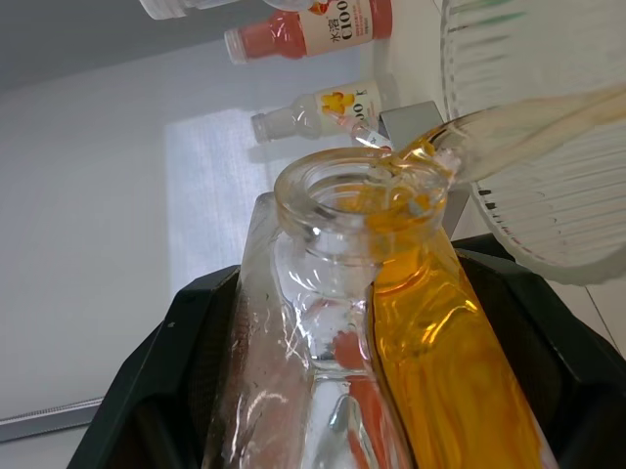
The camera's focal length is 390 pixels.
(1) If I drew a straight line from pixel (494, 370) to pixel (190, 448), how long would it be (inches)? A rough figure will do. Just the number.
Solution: 2
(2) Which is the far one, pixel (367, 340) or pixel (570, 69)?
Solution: pixel (570, 69)
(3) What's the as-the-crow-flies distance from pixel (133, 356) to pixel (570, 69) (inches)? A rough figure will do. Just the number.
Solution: 8
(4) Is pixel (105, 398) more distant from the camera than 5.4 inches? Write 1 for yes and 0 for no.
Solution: 0
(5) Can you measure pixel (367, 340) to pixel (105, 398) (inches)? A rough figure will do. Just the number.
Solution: 2
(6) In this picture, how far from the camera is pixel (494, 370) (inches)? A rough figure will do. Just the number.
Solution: 3
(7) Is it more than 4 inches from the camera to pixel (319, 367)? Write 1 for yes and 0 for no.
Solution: 0
